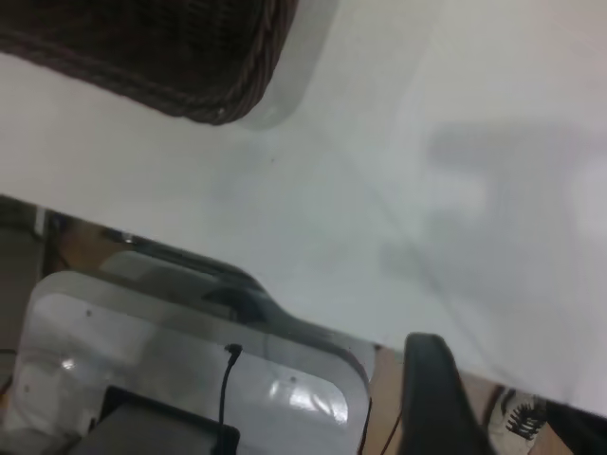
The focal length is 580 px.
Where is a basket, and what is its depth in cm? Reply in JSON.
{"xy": [172, 56], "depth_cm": 37.8}
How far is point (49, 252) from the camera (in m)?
1.397
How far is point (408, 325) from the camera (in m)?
0.414
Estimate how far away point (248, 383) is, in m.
0.760
